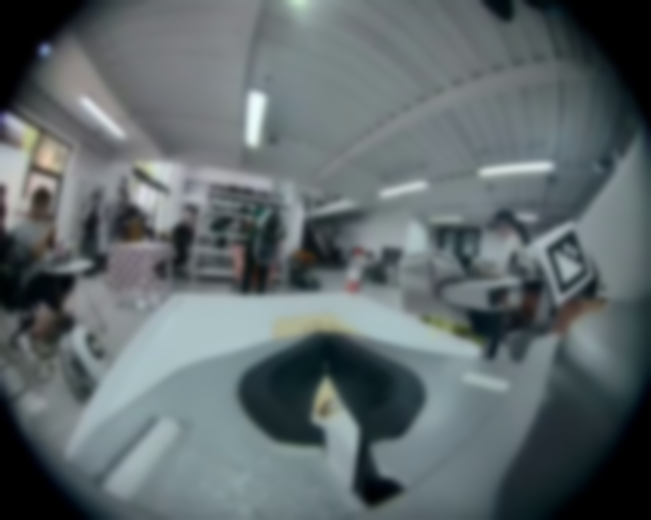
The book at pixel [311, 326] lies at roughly 0.32 m from the camera.
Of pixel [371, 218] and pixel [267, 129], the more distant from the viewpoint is pixel [371, 218].
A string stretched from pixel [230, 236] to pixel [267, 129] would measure 2.23 m.
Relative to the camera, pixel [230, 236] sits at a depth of 2.96 m.
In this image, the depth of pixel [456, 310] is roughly 0.16 m.
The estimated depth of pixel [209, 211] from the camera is 2.78 m.
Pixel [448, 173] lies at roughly 2.63 m from the camera.
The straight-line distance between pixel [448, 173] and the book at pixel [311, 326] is 4.14 m.
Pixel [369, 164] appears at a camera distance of 3.10 m.
